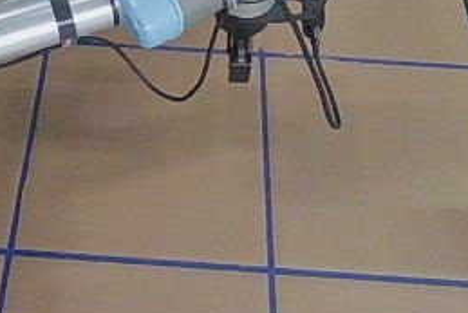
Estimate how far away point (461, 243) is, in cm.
102.9
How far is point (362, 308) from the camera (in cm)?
97.4
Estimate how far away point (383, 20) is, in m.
1.285
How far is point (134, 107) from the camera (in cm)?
116.7
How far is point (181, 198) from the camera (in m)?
1.073
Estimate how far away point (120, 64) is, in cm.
122.1
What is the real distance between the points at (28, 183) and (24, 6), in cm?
40.9
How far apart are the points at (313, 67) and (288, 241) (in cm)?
33.8
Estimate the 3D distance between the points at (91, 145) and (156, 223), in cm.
17.4
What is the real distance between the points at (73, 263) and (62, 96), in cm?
30.1
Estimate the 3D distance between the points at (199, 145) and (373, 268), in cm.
32.6
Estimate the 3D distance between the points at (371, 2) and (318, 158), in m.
0.373
